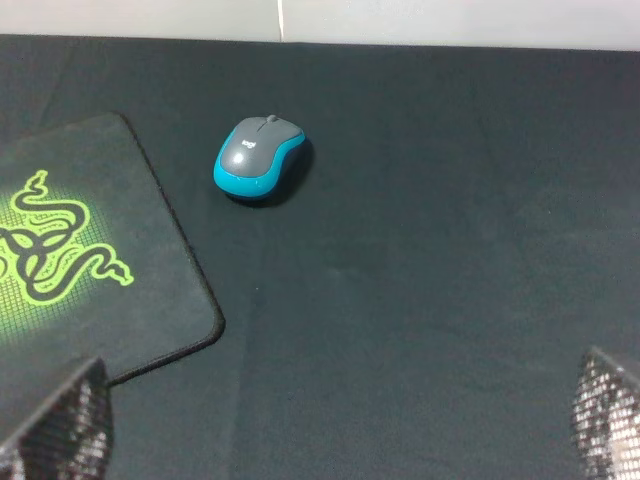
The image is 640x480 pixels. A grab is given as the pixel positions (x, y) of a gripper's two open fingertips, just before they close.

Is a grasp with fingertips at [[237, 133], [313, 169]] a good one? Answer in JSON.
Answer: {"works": true}

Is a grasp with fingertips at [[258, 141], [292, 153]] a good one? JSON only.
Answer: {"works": false, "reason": "too_narrow"}

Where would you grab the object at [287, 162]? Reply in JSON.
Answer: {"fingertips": [[216, 152], [304, 183]]}

